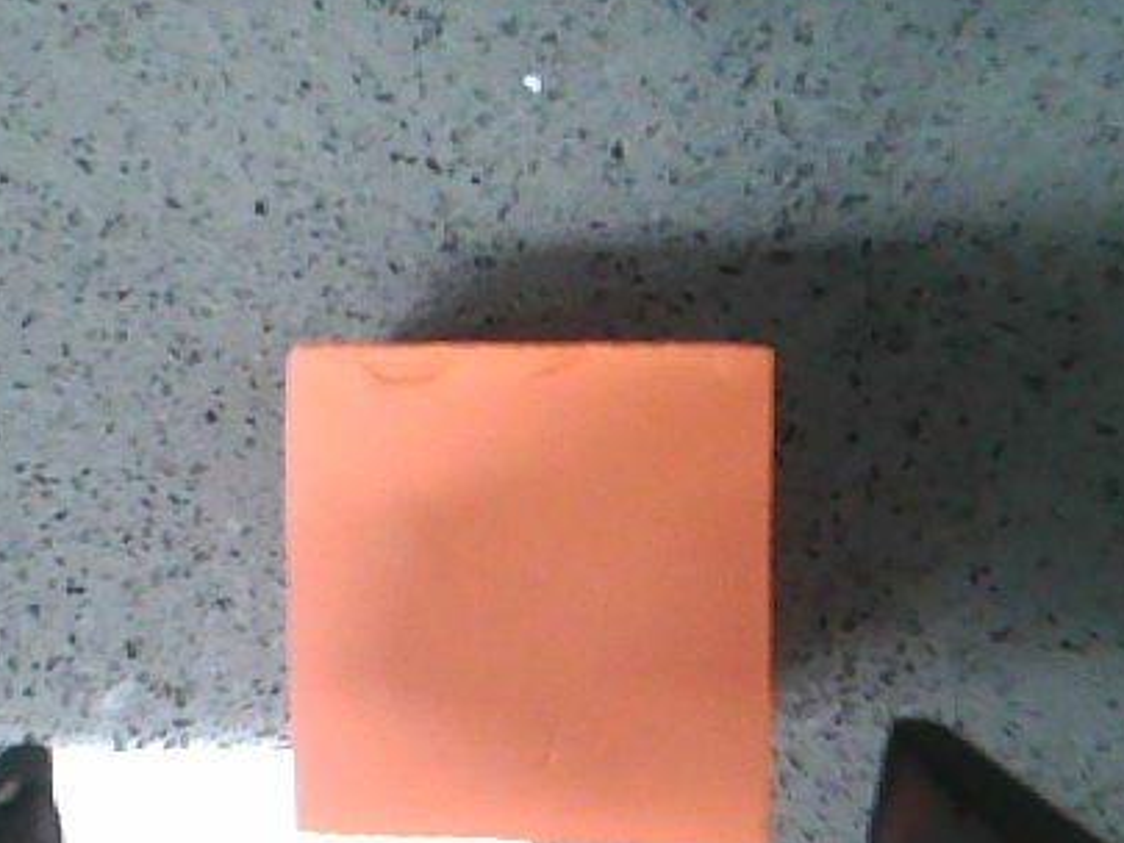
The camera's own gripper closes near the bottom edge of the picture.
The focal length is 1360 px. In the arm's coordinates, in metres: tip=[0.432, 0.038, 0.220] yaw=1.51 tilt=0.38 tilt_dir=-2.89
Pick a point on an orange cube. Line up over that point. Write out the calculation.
Orange cube: pixel (534, 522)
Going straight down, the gripper lands at: (547, 726)
Offset right in the picture ≈ -0.001 m
Offset up in the picture ≈ 0.024 m
Picture right, in the arm's axes = (cos(yaw), sin(yaw)) = (cos(1.51), sin(1.51)) = (0.061, 0.998)
Picture up, in the arm's axes = (-sin(yaw), cos(yaw)) = (-0.998, 0.061)
Move = offset right × picture right + offset up × picture up = -0.001 × (0.061, 0.998) + 0.024 × (-0.998, 0.061) = (-0.024, 0.000) m
New position = tip + move = (0.432, 0.038) + (-0.024, 0.000) = (0.408, 0.038) m
Distance to move = √((-0.024)² + 0.000²) = 0.024 m
Lined up to begin with (within 0.02 m)? 0.024 ≥ 0.02, so no
